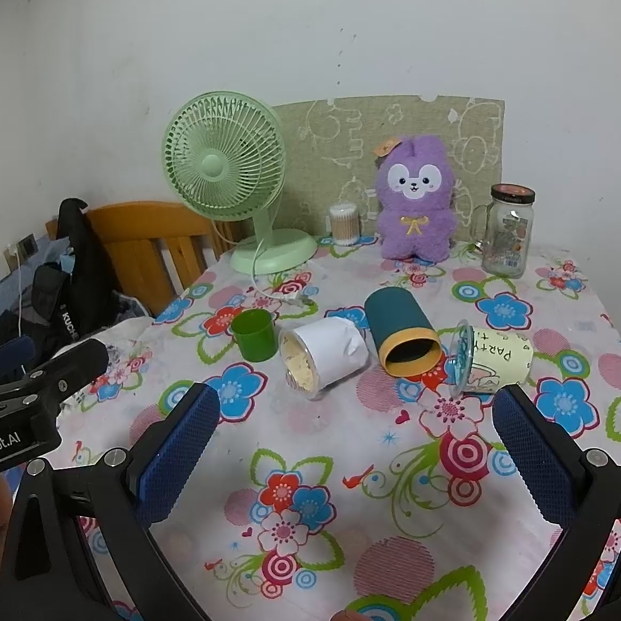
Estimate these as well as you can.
The estimated width of the green cup is 4.8 cm.
The estimated distance from the green fan at pixel x=223, y=146 to the green cup at pixel x=253, y=350 is 28.5 cm.
